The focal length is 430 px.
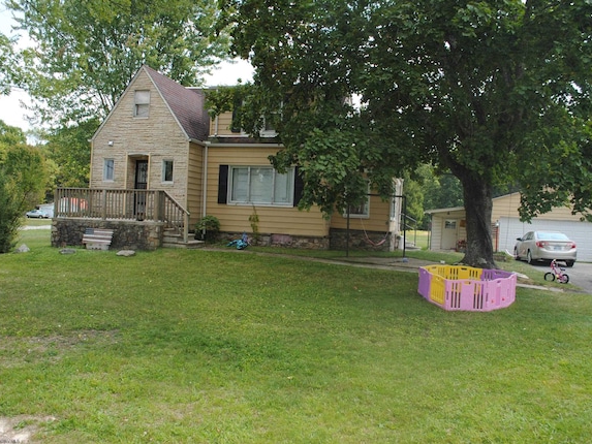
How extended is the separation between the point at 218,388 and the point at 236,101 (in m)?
9.74

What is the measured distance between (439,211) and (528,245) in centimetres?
817

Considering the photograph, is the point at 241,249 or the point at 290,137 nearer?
the point at 290,137

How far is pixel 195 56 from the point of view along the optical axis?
1029 inches

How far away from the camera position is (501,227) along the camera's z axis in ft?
79.4

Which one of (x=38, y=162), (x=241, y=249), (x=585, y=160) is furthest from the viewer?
(x=38, y=162)

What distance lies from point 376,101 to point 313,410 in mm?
7755

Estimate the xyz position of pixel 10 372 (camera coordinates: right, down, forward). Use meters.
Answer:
(-2.94, 1.55, 4.48)

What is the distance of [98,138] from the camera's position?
16953 millimetres

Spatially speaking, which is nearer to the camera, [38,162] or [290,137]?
[290,137]

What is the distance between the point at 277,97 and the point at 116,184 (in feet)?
30.2

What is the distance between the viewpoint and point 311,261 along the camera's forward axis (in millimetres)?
12463

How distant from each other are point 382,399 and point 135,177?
50.1 feet

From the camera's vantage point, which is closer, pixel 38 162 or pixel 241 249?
pixel 241 249

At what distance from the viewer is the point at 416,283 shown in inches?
397

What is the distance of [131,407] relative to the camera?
12.2ft

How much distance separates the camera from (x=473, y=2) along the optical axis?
7386 millimetres

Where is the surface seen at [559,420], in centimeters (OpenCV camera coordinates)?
(228, 172, 367)

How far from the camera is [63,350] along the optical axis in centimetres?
519

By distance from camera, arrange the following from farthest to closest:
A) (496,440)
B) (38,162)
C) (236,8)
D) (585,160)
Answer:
(38,162) > (236,8) > (585,160) > (496,440)

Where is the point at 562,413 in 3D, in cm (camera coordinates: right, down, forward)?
(239, 172, 381)

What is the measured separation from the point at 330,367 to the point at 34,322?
440 centimetres

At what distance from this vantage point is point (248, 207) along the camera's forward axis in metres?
16.1
